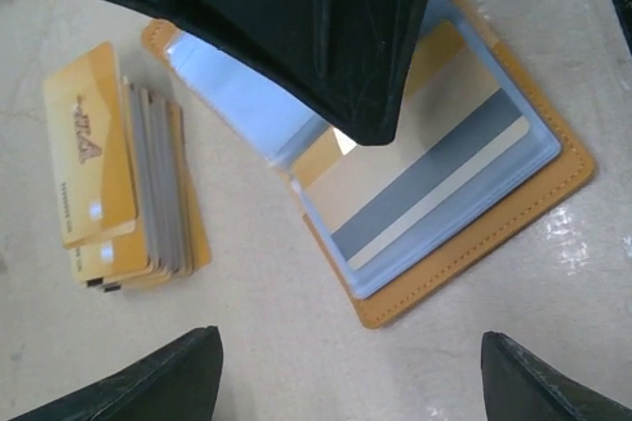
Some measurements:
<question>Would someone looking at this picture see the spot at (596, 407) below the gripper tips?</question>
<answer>Yes.</answer>
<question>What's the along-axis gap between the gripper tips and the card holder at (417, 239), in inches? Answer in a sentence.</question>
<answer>Measured along the approach axis, the fingertips are short of the card holder at (417, 239) by 2.4 in.</answer>
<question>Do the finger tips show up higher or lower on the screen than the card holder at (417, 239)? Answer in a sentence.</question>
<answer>The finger tips are lower in the shot.</answer>
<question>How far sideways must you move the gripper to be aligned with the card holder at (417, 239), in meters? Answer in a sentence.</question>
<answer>Laterally, the card holder at (417, 239) lies away from the gripper tips by 0.022 m right.</answer>
